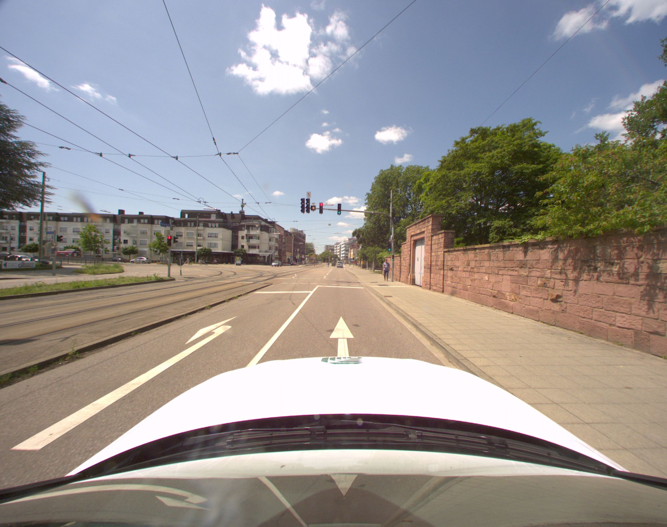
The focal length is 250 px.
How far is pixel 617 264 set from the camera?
424cm

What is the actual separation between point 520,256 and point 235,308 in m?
8.38

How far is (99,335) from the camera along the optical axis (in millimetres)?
4703

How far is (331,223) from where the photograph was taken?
4699cm

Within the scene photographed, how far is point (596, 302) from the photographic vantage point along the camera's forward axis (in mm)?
4593

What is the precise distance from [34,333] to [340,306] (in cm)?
693

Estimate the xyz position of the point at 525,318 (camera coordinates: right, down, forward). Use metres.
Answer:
(4.53, 1.34, 6.03)

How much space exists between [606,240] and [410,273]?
12.0 metres

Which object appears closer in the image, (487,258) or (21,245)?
(487,258)

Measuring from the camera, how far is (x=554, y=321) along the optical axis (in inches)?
214

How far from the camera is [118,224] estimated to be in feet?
219

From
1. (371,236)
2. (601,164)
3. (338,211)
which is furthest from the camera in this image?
(371,236)

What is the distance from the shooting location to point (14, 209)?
2646 centimetres

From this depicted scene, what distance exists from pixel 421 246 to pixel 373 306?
8.17 metres

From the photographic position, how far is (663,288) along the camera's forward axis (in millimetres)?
3643

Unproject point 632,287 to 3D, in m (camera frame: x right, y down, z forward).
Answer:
(4.73, 0.39, 4.01)

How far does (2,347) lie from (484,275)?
11010 millimetres

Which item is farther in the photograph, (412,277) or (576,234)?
(412,277)

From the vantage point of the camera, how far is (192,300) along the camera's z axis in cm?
914

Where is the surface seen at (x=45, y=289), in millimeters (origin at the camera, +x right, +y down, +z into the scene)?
(-11527, 1056, 9831)

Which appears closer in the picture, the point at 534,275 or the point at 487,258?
the point at 534,275

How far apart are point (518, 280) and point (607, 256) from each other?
7.45 ft

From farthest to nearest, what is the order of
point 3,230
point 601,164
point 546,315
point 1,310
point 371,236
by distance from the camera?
point 3,230, point 371,236, point 1,310, point 546,315, point 601,164
